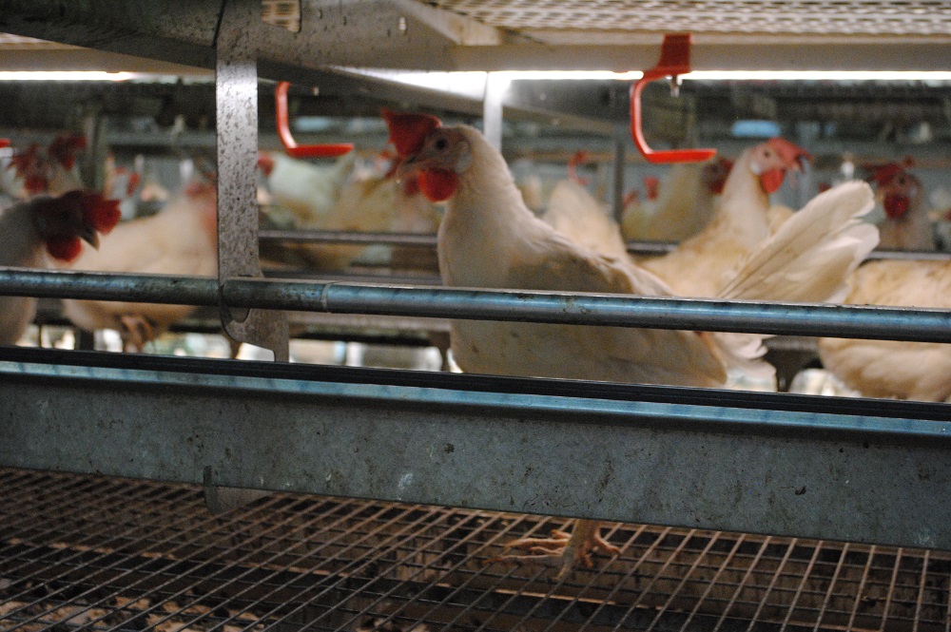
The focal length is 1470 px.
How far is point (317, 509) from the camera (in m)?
1.073
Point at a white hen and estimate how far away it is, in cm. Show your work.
Pixel: (555, 263)
Edge pixels: (384, 115), (715, 385)
Apparent size = sqrt((715 - 384)^2 + (385 - 115)^2) = 427 px
True size ≈ 34.0 cm
Depth = focal length * true size / apparent size = 1470 * 34.0 / 427 = 117.0 cm
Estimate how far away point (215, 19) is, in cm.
86.5
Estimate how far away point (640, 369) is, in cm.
115.5
